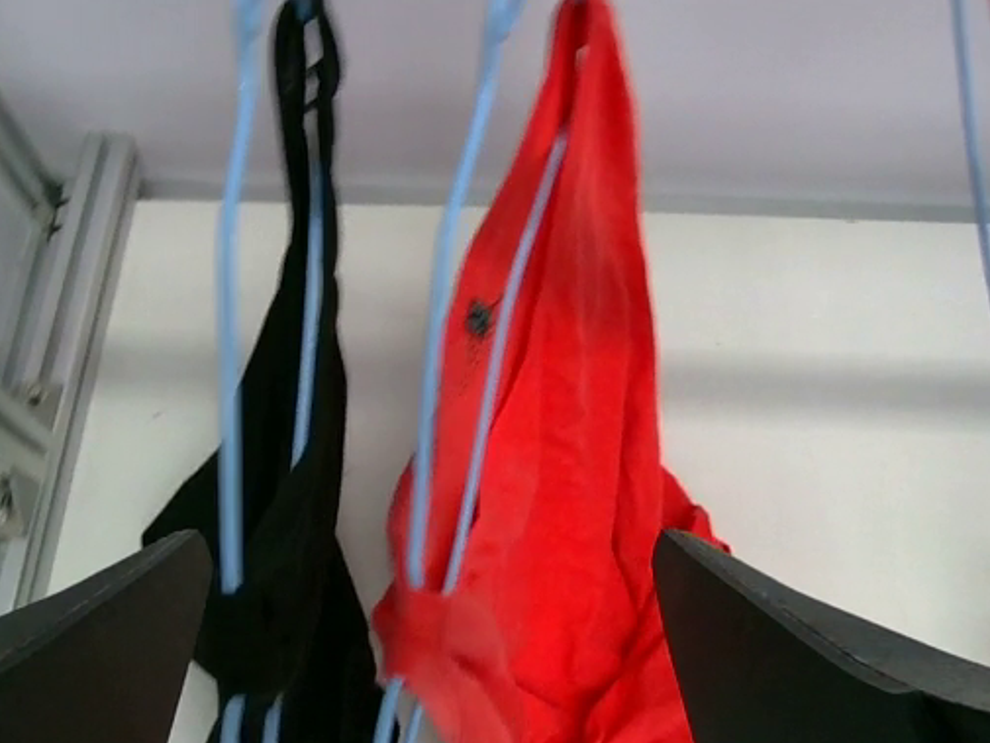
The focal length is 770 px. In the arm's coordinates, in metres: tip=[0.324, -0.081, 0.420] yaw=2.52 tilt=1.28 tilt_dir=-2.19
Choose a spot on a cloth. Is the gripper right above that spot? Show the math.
Cloth: at (540, 669)
Where the gripper would land: (435, 613)
Error right in the picture ≈ 0.064 m
Error up in the picture ≈ 0.022 m (measured in the arm's xy plane; from this camera angle, the point appears below the landing spot)
Picture right, in the arm's axes = (cos(yaw), sin(yaw)) = (cos(2.52), sin(2.52)) = (-0.813, 0.582)
Picture up, in the arm's axes = (-sin(yaw), cos(yaw)) = (-0.582, -0.813)
Move = error right × picture right + error up × picture up = 0.064 × (-0.813, 0.582) + 0.022 × (-0.582, -0.813) = (-0.065, 0.019) m
New position = tip + move = (0.324, -0.081) + (-0.065, 0.019) = (0.259, -0.062) m
Distance to move = √((-0.065)² + 0.019²) = 0.068 m
Lined up (within 0.02 m)? 0.068 ≥ 0.02, so no
